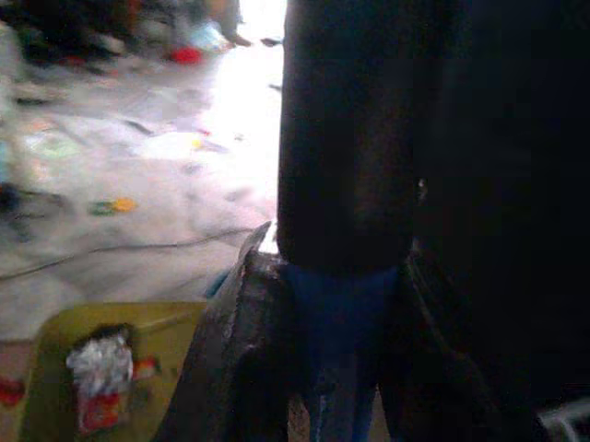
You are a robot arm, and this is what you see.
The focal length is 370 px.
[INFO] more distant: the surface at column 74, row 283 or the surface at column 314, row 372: the surface at column 74, row 283
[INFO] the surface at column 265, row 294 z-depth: 0.06 m
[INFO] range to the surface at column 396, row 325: 0.07 m
